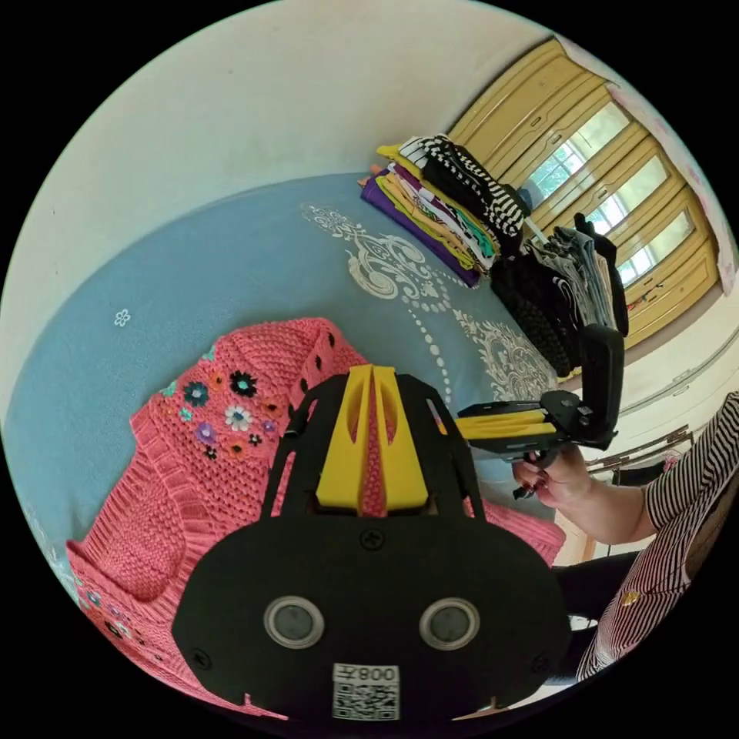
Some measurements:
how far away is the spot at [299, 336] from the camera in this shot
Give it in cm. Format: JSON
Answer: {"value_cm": 21.4}
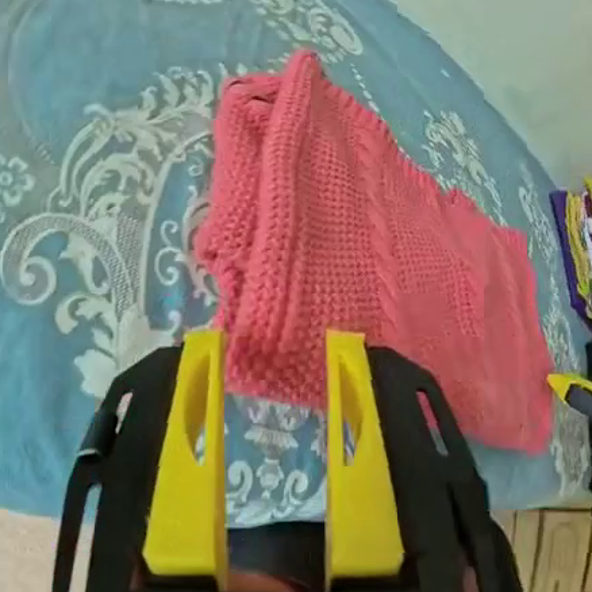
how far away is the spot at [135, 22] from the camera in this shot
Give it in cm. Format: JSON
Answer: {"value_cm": 32.0}
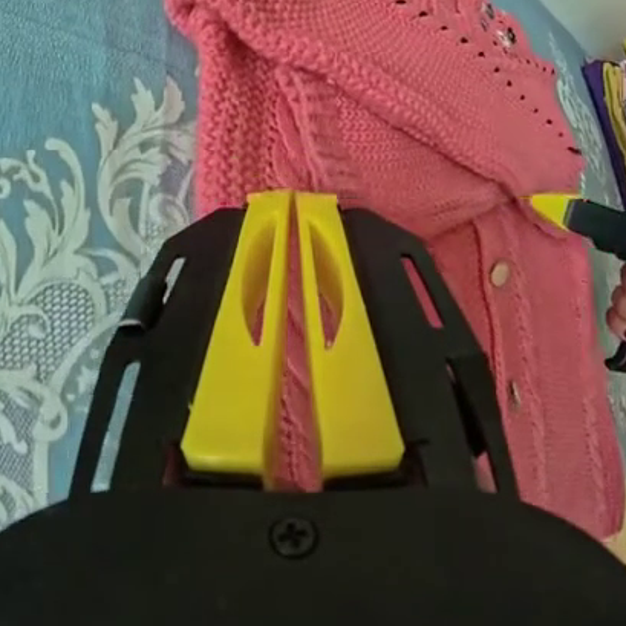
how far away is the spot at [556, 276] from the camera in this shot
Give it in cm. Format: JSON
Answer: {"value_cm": 43.5}
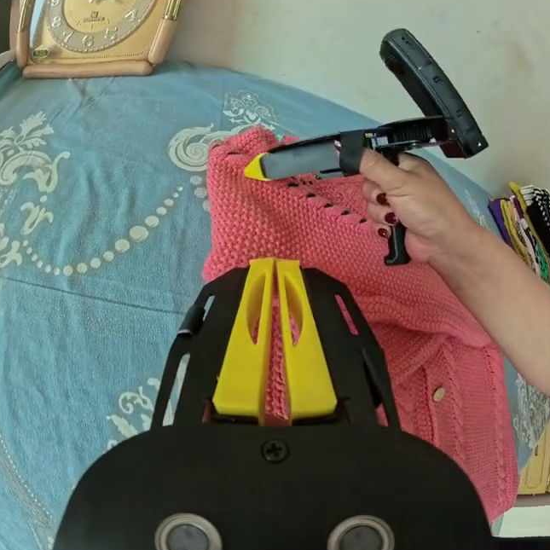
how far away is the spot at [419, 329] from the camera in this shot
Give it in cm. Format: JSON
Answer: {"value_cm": 25.9}
